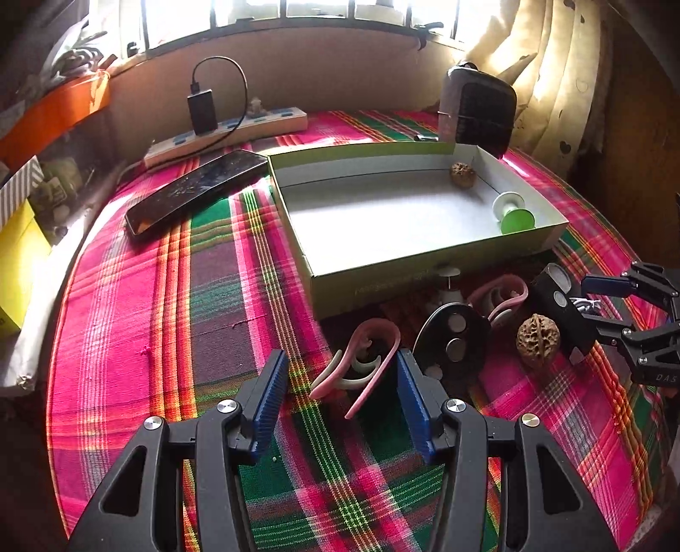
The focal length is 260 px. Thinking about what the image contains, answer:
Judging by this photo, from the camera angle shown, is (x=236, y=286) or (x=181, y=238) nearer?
(x=236, y=286)

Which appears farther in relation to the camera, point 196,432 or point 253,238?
point 253,238

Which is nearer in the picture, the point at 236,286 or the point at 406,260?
the point at 406,260

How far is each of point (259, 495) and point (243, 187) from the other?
0.807ft

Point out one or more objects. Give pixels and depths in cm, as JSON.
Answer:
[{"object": "black oval disc", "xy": [453, 340], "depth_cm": 10.8}, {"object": "walnut", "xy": [538, 340], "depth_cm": 11.2}, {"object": "black remote", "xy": [561, 310], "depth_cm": 12.3}, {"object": "green-and-white spool", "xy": [512, 212], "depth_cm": 17.5}, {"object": "open shallow box", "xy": [425, 272], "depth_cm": 13.8}, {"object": "plaid tablecloth", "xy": [204, 297], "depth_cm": 15.0}]

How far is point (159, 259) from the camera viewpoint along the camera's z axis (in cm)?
17.0

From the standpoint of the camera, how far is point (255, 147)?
302 mm

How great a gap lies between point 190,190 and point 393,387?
0.245 m

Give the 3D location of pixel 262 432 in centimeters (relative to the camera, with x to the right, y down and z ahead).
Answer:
(-2.5, 4.6, 7.2)

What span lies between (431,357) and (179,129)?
1.895ft

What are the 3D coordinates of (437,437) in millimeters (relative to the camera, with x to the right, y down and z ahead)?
(29, 45, 66)

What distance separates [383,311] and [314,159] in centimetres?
15.0

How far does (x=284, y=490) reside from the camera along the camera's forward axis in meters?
0.088

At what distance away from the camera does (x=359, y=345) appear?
0.122 m

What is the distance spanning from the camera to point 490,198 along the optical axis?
23.4cm

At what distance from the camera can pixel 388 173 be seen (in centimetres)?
24.5

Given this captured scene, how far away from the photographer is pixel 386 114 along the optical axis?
43.6cm

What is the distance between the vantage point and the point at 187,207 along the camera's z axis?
0.201 m
